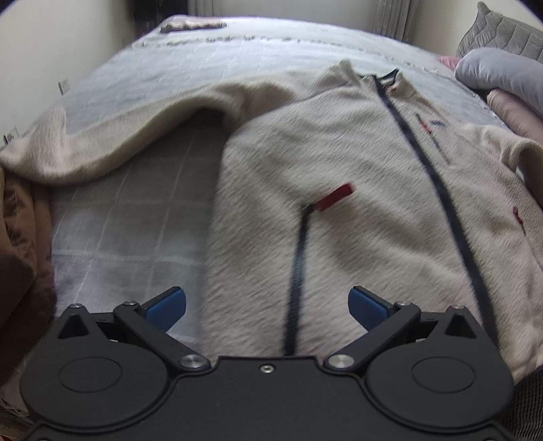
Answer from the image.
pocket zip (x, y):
(299, 271)
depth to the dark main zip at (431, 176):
280 millimeters
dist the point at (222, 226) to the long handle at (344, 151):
not found
